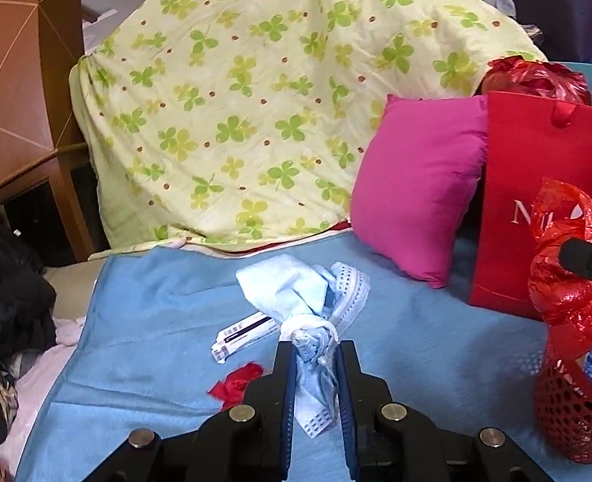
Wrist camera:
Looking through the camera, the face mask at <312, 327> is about 12.0 centimeters away.
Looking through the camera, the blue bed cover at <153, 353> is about 51.4 centimeters away.
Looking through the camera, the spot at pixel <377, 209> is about 64.7 centimeters away.
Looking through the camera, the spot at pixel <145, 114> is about 97.6 centimeters away.
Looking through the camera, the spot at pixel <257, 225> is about 95.8 centimeters away.
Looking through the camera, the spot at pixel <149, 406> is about 39.5 centimeters away.
